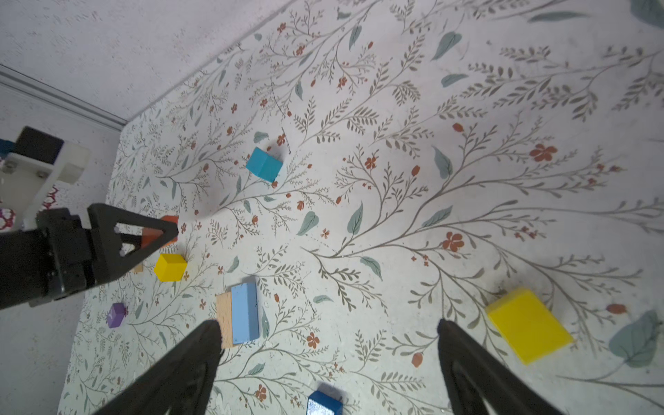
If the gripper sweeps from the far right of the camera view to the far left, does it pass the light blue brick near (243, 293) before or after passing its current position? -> after
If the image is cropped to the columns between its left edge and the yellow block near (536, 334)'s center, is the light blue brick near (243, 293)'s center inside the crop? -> yes
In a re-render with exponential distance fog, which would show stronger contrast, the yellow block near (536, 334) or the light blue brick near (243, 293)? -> the yellow block
